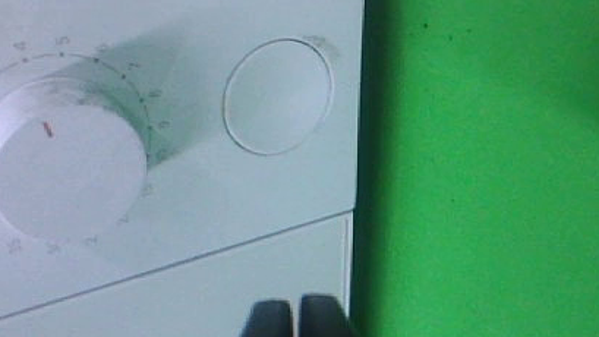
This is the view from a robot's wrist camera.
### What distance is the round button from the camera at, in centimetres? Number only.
20.5

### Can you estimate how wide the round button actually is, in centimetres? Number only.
3.5

